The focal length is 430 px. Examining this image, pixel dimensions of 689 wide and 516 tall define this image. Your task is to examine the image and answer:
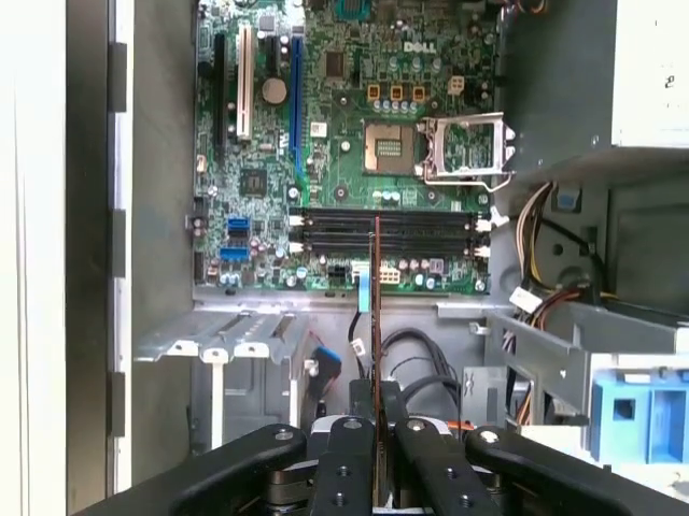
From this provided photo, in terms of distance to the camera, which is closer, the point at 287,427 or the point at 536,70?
the point at 287,427

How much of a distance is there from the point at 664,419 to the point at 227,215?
314 mm

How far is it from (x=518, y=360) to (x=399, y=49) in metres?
0.259

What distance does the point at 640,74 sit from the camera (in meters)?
0.210

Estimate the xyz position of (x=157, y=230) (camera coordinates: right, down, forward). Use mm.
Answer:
(-127, -22, 286)

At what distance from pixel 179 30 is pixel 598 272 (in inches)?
15.49

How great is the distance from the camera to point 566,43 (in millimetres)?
255

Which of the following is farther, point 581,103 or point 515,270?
point 515,270

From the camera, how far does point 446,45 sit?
0.346 metres

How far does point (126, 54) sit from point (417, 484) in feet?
0.698

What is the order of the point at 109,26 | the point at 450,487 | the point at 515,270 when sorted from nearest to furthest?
the point at 450,487, the point at 109,26, the point at 515,270

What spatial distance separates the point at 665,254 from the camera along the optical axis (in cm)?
29.6

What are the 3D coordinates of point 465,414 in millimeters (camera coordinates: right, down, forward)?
(90, 113, 316)

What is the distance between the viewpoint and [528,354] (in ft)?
0.924

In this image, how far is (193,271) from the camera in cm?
35.4

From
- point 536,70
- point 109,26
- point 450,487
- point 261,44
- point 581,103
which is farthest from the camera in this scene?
point 261,44

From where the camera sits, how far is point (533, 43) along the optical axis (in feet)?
0.985

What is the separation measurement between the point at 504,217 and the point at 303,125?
18.3 cm

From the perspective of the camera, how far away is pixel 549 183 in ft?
1.108

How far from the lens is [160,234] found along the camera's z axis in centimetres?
29.2

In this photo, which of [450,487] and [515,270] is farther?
[515,270]

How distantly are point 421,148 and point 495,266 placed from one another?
0.119 metres

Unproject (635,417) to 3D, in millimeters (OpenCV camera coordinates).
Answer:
(141, 75, 205)
